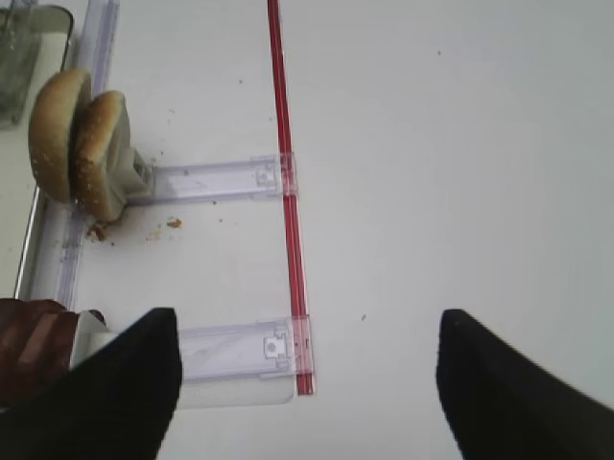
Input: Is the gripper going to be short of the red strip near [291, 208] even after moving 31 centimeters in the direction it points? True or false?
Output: False
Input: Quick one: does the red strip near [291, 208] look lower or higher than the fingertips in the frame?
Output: Higher
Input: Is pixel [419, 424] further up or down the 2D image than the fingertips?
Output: Down
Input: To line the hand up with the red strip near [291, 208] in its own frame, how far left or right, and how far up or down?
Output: 13 millimeters left, 56 millimeters down
